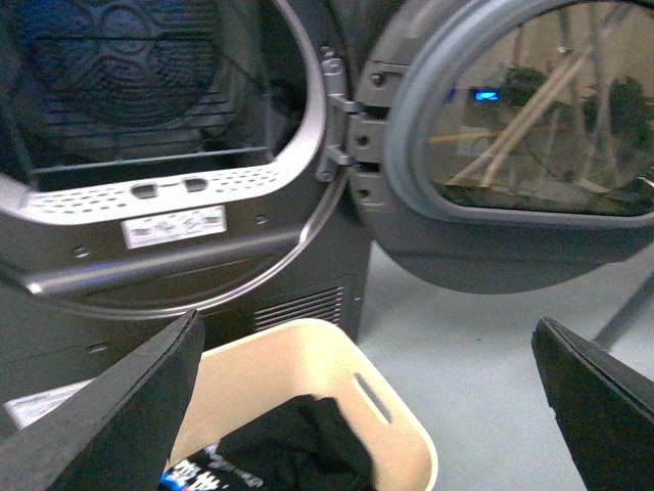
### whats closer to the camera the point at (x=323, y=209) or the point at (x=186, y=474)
The point at (x=186, y=474)

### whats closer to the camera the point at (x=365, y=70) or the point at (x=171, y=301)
The point at (x=365, y=70)

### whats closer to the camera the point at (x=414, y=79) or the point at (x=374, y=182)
The point at (x=414, y=79)

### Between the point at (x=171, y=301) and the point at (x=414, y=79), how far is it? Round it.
39 centimetres

